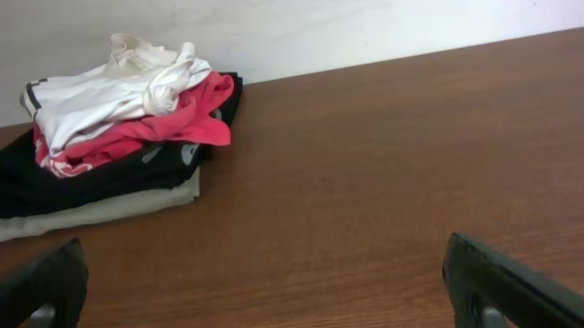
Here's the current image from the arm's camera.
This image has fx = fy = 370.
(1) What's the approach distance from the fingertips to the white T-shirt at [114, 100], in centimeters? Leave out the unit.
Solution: 28.1
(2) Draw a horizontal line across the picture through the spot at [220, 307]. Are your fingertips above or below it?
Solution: above
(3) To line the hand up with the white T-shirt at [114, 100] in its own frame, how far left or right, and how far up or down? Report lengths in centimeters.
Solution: 15.9 left, then 7.4 down
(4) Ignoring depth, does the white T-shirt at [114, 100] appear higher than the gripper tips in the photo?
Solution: yes
